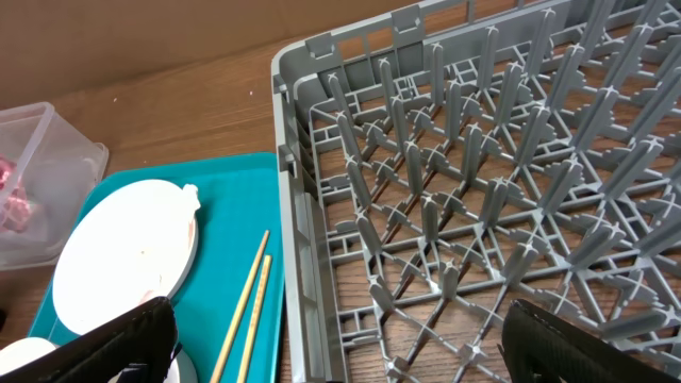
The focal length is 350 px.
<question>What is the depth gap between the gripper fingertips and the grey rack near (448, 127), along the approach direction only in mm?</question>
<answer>274 mm.</answer>
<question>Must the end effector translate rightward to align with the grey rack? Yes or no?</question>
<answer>Yes.</answer>
